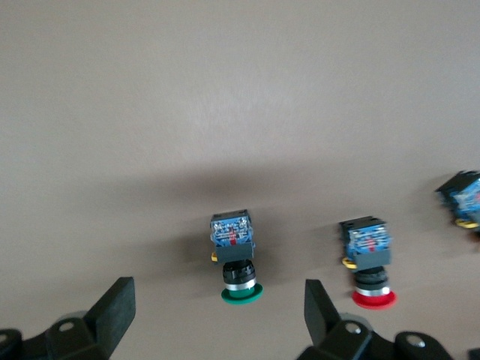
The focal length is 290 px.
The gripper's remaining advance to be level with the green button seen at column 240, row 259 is 9 cm.
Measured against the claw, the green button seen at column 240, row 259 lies right.
